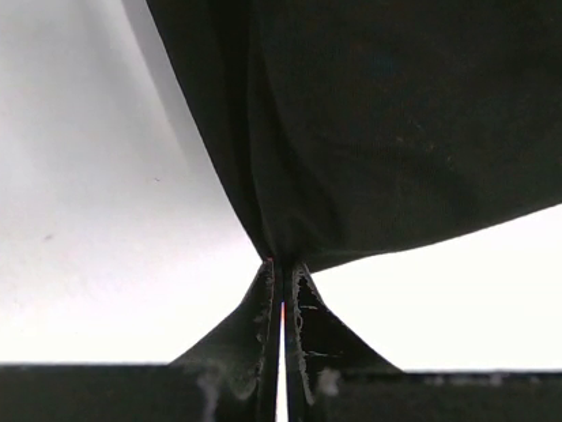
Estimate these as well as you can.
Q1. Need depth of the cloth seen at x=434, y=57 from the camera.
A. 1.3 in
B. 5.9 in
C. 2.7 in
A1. B. 5.9 in

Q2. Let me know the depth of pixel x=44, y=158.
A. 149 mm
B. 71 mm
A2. A. 149 mm

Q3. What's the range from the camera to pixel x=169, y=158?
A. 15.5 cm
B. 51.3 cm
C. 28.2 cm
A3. A. 15.5 cm

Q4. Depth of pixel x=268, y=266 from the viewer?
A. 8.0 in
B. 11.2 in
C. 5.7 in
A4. C. 5.7 in

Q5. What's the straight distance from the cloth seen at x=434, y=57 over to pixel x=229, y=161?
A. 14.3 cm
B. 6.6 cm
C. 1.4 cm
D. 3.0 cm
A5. B. 6.6 cm

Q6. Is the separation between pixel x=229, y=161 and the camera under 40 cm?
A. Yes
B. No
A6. A. Yes

